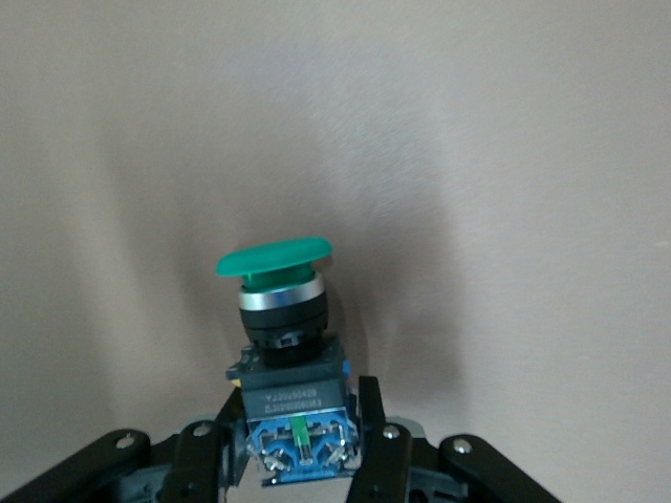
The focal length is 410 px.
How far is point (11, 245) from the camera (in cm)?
16.4
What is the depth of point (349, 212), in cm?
15.8
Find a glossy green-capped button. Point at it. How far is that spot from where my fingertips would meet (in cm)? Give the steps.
Where the fingertips would meet: pixel (311, 400), depth ≈ 16.4 cm
Glossy green-capped button: pixel (276, 264), depth ≈ 12.2 cm
Forward = object depth - fingertip depth = 12.2 - 16.4 = -4.2 cm
Right of the fingertips ≈ -0.8 cm
Down from the fingertips ≈ -5.6 cm
Total distance = √(forward² + right² + down²) = √((-4.2)² + (-0.8)² + (-5.6)²) = 7.0 cm
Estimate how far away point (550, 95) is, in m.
0.151
